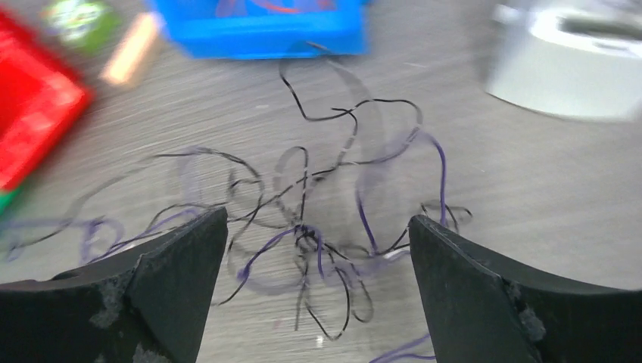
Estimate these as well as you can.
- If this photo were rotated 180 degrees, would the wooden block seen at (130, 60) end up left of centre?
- no
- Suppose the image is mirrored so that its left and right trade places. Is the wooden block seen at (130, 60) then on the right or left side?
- right
